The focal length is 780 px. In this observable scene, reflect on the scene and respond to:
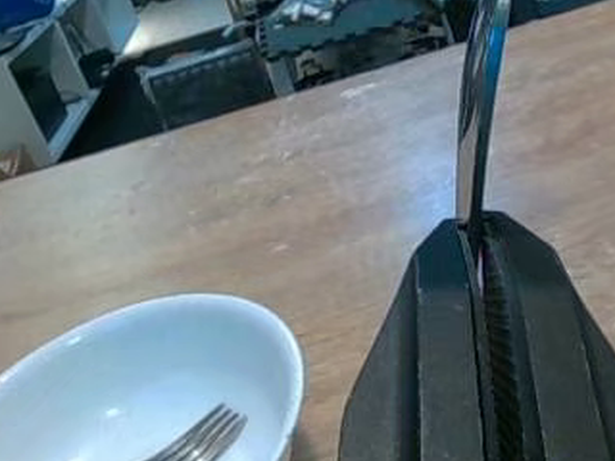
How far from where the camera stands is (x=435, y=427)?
0.235 ft

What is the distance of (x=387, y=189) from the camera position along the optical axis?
47.9 centimetres

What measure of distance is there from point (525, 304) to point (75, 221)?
1.745 ft

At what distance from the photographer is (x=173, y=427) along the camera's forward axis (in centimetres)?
34.5

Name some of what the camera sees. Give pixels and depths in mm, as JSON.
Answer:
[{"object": "bowl", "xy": [89, 431], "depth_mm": 349}]

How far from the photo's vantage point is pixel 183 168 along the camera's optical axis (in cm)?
60.3

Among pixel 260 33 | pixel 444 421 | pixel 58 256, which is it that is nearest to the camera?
pixel 444 421

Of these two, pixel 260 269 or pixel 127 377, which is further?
pixel 260 269

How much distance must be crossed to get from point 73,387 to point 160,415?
3.9 cm

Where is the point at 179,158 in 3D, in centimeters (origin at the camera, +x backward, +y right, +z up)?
(-62.4, -10.0, 5.8)

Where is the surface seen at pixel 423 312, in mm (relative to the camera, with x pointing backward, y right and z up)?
(-83, 12, -9)

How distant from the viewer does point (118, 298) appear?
47.0 centimetres

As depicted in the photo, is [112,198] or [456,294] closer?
[456,294]

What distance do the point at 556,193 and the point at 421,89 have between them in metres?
0.202

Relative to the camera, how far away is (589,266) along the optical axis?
0.359 metres

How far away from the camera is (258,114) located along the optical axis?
2.141ft

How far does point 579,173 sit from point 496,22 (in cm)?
36.2

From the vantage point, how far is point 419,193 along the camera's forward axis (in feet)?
1.525
